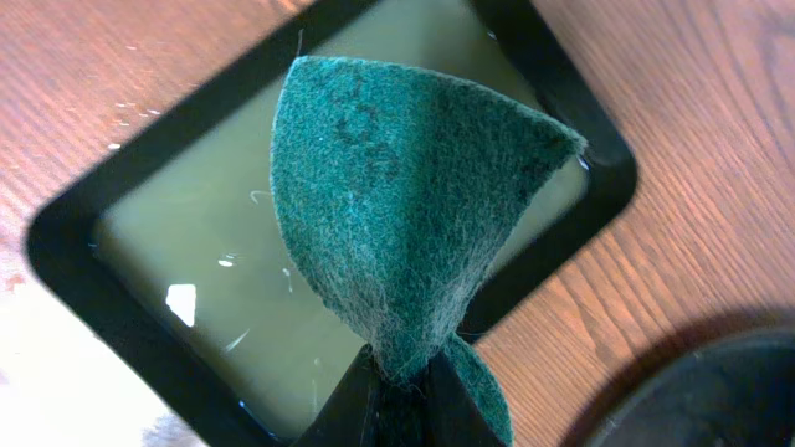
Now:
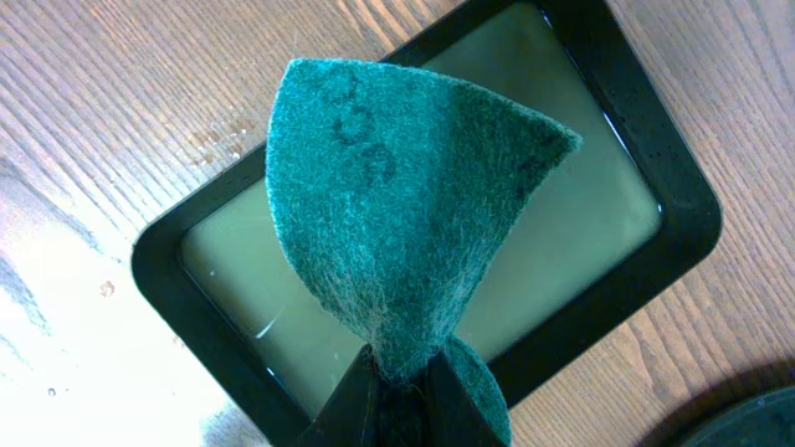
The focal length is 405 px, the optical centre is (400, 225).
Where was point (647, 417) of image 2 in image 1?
[593, 381]
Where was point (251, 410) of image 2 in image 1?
[169, 394]
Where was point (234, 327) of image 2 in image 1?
[156, 314]
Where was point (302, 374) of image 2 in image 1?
[232, 358]
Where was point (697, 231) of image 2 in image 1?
[619, 187]
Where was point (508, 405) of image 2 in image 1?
hidden
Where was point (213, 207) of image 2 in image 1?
[123, 190]
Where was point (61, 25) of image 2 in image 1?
out of view
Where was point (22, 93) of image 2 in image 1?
out of view
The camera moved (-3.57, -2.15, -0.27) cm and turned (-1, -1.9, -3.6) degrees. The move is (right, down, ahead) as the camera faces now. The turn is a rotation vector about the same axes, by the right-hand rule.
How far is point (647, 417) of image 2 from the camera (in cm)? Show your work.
In image 1: (593, 381)
Lens distortion: small
Without the rotation = (593, 381) rotated by (1, 1.9, 3.6) degrees = (598, 388)
Shift in x = 598 - 647 = -49 px
Pixels from centre = 598 - 400 = 198 px
Depth = (focal length × move right - pixels from centre × move ahead) / shift = (405 × (-3.57) - 198 × (-0.27)) / (-49) = (-1445.85 - (-53.46)) / (-49) = -1392.39 / (-49) = 28.4 cm
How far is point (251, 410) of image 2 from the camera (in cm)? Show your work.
In image 1: (169, 394)
Lens distortion: small
Without the rotation = (169, 394) rotated by (1, 1.9, 3.6) degrees = (178, 369)
Shift in x = 178 - 251 = -73 px
Pixels from centre = 178 - 400 = -222 px
Depth = (focal length × move right - pixels from centre × move ahead) / shift = (405 × (-3.57) - (-222) × (-0.27)) / (-73) = (-1445.85 - 59.94) / (-73) = -1505.79 / (-73) = 20.6 cm
